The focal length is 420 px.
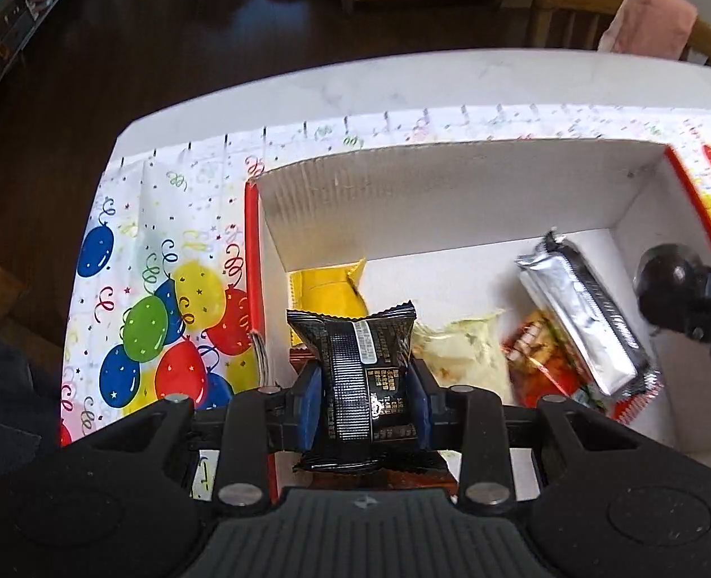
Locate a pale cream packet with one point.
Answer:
(466, 351)

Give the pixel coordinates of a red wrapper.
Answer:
[544, 356]

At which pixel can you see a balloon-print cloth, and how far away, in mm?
(161,322), 295 mm

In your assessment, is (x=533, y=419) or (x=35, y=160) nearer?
(x=533, y=419)

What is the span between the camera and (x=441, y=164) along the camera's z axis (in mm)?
230

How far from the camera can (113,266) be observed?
319 mm

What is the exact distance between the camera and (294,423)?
101 millimetres

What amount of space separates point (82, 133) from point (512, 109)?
5.831 feet

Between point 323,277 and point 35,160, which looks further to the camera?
point 35,160

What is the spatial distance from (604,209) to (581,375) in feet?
0.46

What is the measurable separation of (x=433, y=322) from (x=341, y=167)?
126 mm

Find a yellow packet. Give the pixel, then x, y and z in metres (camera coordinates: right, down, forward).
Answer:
[327, 288], at (-0.018, 0.000, 0.280)

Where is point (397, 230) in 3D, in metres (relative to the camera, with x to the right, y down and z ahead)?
(0.028, -0.039, 0.279)

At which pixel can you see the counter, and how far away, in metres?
(426,85), 0.391 metres

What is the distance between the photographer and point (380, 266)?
30.6 centimetres

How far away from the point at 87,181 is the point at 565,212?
1609mm

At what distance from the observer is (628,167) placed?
0.786 ft

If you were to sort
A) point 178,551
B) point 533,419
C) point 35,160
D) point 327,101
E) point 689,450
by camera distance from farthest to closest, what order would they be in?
point 35,160 → point 327,101 → point 689,450 → point 533,419 → point 178,551

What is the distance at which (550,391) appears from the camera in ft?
0.76

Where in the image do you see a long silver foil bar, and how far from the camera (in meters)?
[578, 317], 0.232 meters

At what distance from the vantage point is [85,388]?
0.904 ft

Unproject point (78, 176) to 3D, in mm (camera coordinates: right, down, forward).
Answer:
(-1082, -423, 1341)

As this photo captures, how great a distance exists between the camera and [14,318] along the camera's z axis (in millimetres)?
371
